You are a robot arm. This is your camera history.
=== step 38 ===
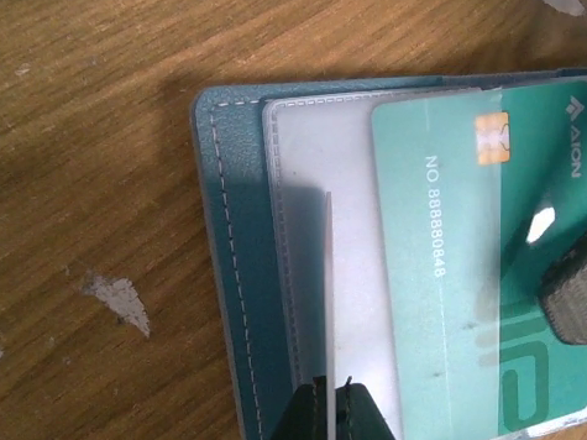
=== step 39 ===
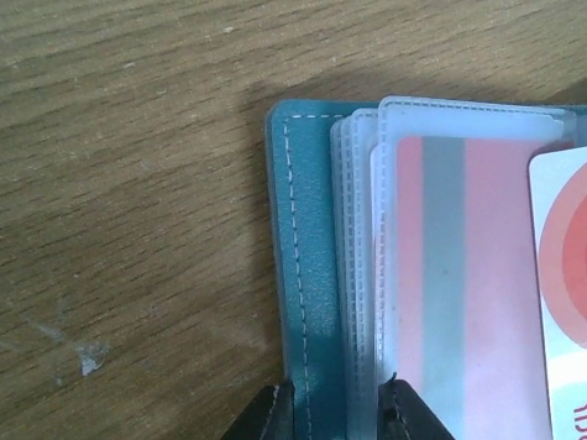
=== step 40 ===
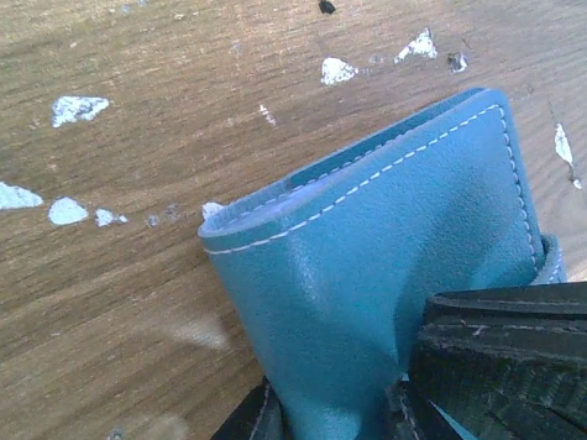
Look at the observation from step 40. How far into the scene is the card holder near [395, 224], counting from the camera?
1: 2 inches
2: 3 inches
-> 2
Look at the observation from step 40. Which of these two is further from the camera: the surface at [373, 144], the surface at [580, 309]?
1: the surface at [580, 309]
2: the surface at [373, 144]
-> 2
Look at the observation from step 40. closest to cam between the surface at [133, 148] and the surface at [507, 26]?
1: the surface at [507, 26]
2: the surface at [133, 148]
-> 2
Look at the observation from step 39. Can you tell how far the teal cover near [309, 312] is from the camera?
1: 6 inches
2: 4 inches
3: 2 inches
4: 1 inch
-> 2
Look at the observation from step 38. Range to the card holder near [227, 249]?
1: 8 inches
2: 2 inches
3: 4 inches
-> 3
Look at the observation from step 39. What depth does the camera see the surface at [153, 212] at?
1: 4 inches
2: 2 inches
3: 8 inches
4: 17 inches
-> 1
